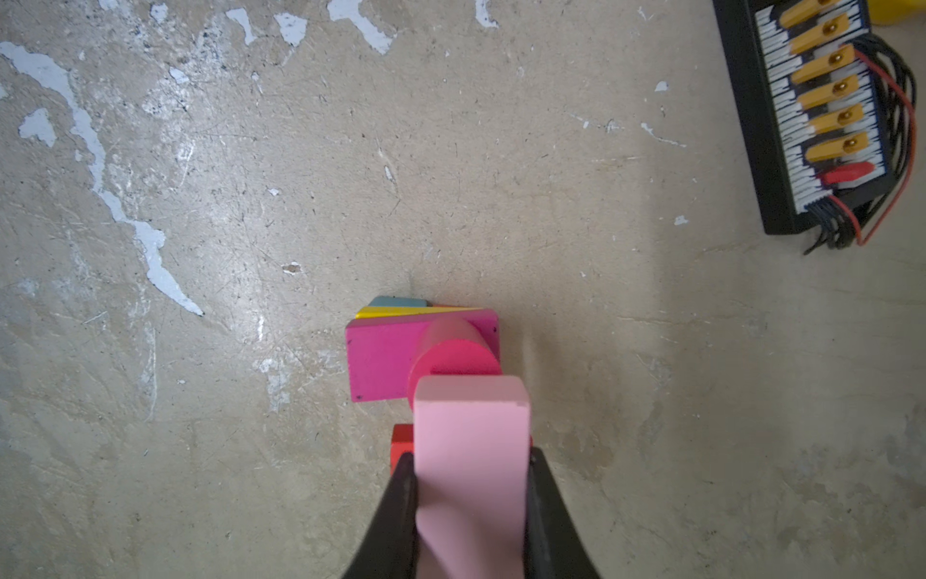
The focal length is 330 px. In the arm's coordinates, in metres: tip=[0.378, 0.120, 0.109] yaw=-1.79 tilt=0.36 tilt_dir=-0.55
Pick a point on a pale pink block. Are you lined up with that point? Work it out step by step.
Pale pink block: at (470, 411)
Spot straight below the gripper: (458, 474)
Error right in the picture ≈ 0.002 m
Error up in the picture ≈ 0.024 m
Picture right, in the arm's axes = (cos(yaw), sin(yaw)) = (cos(-1.79), sin(-1.79)) = (-0.217, -0.976)
Picture up, in the arm's axes = (-sin(yaw), cos(yaw)) = (0.976, -0.217)
Move = error right · picture right + error up · picture up = 0.002 · (-0.217, -0.976) + 0.024 · (0.976, -0.217) = (0.023, -0.007) m
Goal = tip + move = (0.378, 0.120) + (0.023, -0.007) = (0.401, 0.113) m
Length of the move = √(0.023² + (-0.007)²) = 0.024 m
Lined up (within 0.02 m)? 0.024 ≥ 0.02, so no
